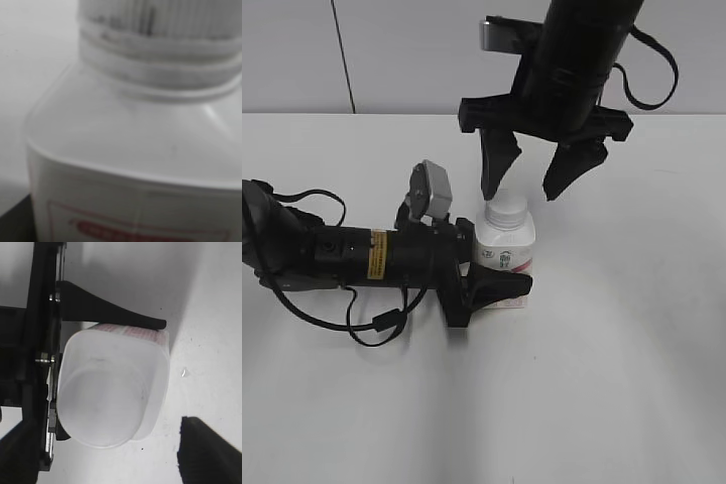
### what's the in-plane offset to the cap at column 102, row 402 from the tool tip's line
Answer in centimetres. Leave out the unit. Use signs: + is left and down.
+0.3, -1.0

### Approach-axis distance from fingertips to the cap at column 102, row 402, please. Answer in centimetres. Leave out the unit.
1.3

